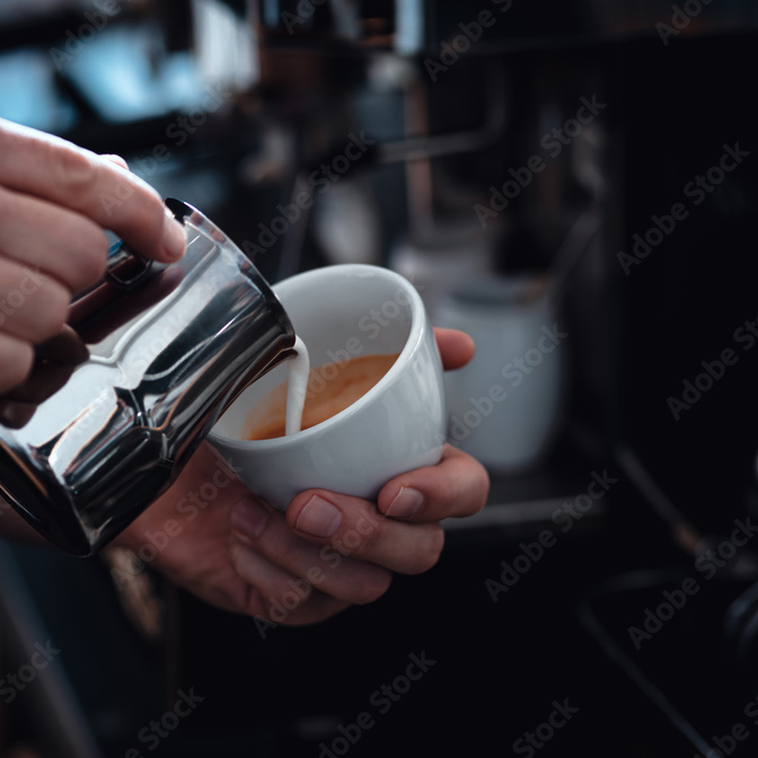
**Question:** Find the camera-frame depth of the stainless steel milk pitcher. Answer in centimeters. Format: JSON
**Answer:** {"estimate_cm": 36.0}

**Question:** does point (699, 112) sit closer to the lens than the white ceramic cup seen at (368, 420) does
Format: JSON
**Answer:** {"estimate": false}

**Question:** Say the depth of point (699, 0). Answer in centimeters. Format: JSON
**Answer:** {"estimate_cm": 45.7}

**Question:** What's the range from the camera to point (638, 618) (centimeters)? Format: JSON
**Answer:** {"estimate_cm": 46.9}

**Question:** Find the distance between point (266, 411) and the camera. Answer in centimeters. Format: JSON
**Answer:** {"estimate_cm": 48.7}

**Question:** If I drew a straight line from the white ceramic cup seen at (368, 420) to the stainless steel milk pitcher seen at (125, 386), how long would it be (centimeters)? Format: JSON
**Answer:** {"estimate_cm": 8.6}

